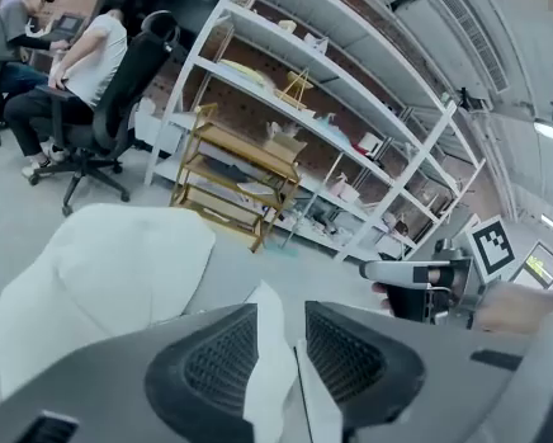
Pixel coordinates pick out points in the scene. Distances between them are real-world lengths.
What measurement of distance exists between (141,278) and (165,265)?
0.070 metres

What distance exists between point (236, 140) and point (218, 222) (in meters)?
0.543

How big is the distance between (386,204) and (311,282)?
3.314ft

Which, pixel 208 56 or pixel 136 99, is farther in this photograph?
pixel 208 56

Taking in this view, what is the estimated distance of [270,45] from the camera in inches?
45.39

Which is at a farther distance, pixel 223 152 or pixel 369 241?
pixel 369 241

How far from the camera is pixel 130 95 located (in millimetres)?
726

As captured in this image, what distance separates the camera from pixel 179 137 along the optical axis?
64.73 inches

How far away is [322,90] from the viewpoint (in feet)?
5.224

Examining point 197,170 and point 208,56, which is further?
point 208,56

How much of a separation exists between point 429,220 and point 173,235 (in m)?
3.447

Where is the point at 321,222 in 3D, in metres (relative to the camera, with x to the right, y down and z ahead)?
(0.485, 0.017, 2.035)

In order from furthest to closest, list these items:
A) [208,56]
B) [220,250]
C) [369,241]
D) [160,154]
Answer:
[369,241]
[160,154]
[208,56]
[220,250]

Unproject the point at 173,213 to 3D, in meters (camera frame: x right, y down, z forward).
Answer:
(-0.280, -0.018, 0.486)

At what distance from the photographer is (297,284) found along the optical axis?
1.420 m

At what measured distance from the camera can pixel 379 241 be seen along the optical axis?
2.718 m

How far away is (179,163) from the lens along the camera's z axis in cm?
151.5

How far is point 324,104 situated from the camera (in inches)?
65.79

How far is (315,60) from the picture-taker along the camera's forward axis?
1.026 metres

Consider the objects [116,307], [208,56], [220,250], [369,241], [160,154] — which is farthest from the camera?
[369,241]

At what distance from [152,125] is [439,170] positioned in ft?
9.593

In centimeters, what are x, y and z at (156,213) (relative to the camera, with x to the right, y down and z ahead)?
(-30.6, -1.6, 44.7)

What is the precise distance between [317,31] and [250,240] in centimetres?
192.8
